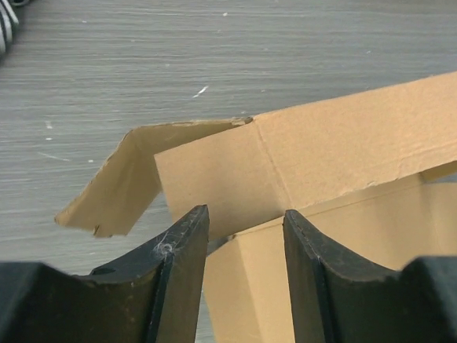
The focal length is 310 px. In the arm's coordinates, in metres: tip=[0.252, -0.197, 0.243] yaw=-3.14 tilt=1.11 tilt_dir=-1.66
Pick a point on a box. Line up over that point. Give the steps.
Box: at (351, 161)
Going straight down, the gripper lands at: (238, 214)
Gap right in the image ≈ 0.063 m
Gap up in the image ≈ 0.032 m
Image right, in the arm's axes = (cos(yaw), sin(yaw)) = (cos(-3.14), sin(-3.14)) = (-1.000, -0.002)
Image up, in the arm's axes = (-sin(yaw), cos(yaw)) = (0.002, -1.000)
Move = gap right * image right + gap up * image up = 0.063 * (-1.000, -0.002) + 0.032 * (0.002, -1.000) = (-0.063, -0.032) m
Target = tip + move = (0.252, -0.197) + (-0.063, -0.032) = (0.189, -0.229) m
Length of the move = sqrt((-0.063)^2 + (-0.032)^2) = 0.071 m
Lined up already (within 0.02 m)? 0.071 >= 0.02, so no
